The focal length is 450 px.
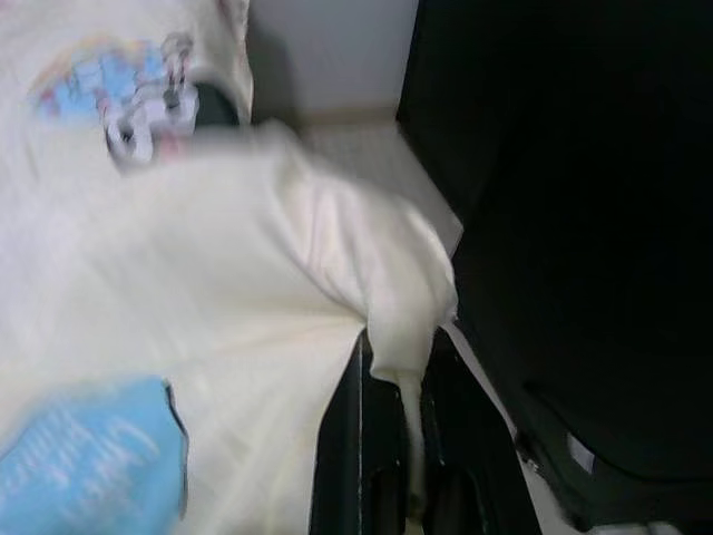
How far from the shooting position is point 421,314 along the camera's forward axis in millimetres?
81

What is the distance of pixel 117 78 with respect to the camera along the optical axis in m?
0.49

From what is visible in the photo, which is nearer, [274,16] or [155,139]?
[155,139]

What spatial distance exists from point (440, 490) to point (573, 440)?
30.48 inches

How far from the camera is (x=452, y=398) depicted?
0.250 feet

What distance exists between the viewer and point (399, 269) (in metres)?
0.09

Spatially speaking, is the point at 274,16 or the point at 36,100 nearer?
the point at 36,100

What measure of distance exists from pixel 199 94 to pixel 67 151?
0.448ft

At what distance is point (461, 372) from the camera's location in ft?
0.27

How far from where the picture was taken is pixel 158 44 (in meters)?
0.53

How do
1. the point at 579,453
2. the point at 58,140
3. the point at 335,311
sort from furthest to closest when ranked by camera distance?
the point at 579,453 → the point at 58,140 → the point at 335,311

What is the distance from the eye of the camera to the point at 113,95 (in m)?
0.47

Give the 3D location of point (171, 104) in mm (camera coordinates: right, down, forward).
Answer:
(-192, -157, 457)

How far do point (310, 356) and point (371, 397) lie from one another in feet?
0.14

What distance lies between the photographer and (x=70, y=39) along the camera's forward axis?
1.792 ft

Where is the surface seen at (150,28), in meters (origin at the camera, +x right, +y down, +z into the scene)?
(-0.256, -0.283, 0.551)

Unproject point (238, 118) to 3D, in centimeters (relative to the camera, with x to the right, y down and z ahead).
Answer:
(-12.4, -14.4, 46.3)

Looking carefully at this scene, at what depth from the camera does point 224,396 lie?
126 mm

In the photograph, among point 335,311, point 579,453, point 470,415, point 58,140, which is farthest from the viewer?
point 579,453

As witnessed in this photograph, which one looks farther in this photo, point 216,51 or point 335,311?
point 216,51

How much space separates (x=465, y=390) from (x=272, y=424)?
0.07 m

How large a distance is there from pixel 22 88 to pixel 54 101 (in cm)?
4.9

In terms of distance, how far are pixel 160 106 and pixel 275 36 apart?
1.787 feet
